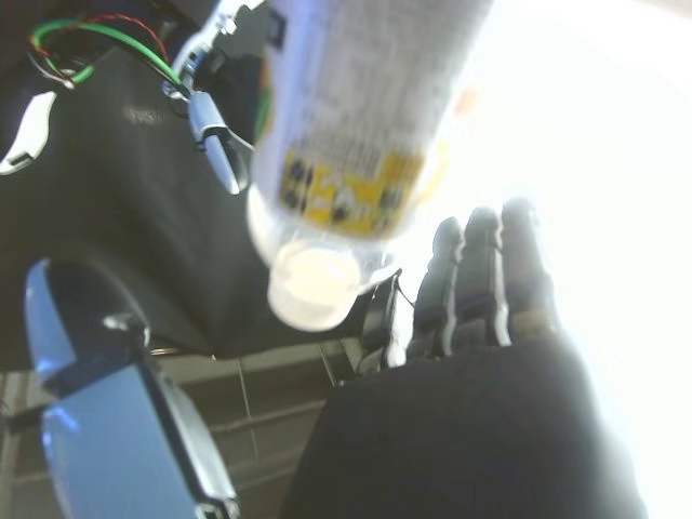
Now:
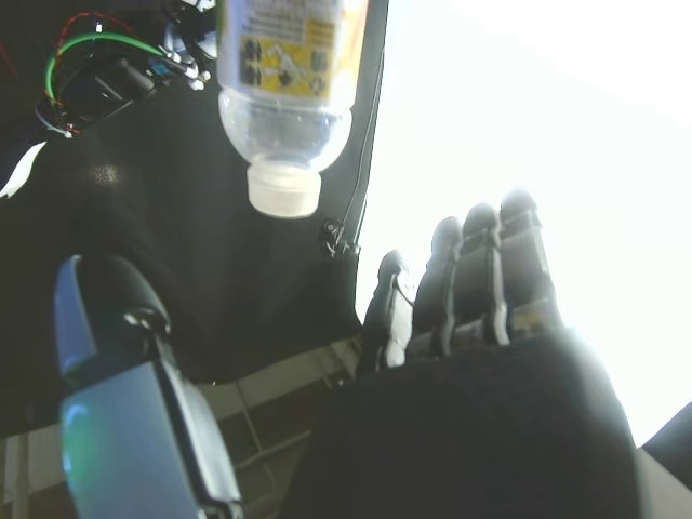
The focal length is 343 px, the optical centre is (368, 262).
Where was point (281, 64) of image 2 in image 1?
[337, 198]
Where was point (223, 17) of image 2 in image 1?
[268, 116]
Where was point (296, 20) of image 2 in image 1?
[372, 151]
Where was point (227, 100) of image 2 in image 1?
[258, 209]
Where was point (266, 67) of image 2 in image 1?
[316, 197]
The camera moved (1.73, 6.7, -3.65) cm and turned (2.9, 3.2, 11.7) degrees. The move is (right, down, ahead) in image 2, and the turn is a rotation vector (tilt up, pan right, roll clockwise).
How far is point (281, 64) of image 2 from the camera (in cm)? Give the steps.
In image 1: (337, 198)
Lens distortion: small
With the camera's turn undone = (337, 198) rotated by (-2.9, -3.2, -11.7) degrees = (307, 225)
Parallax in y = 225 - 64 = 161 px
Pixels from centre = 225 - 262 = -37 px
Depth = (focal length · move down - pixels from centre · move ahead) / parallax = (343 · 6.7 - (-37) · (-3.65)) / 161 = (2298.1 - 135.05) / 161 = 2163.05 / 161 = 13.4 cm
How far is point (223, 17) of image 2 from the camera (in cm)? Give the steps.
In image 1: (268, 116)
Lens distortion: too large to triangulate
Depth ≈ 12.8 cm
